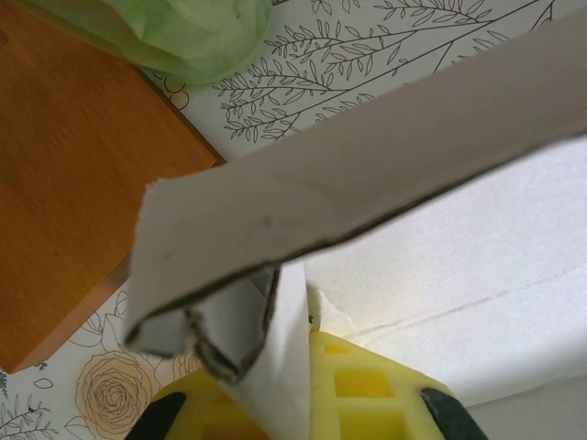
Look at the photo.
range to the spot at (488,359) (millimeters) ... 125
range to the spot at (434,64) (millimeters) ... 133
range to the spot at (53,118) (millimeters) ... 138
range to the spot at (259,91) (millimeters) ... 144
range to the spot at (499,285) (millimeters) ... 121
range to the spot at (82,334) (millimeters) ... 154
